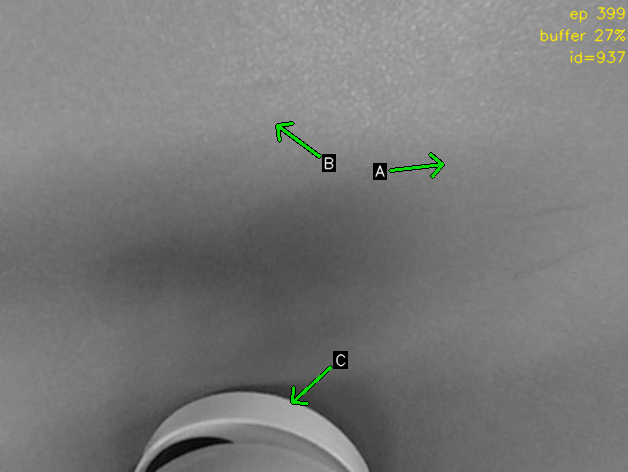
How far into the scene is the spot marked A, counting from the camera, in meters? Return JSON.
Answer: {"answer_m": 0.145}
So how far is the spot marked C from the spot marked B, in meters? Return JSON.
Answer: {"answer_m": 0.060}
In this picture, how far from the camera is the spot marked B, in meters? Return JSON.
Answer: {"answer_m": 0.144}
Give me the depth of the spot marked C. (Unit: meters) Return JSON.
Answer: {"answer_m": 0.149}
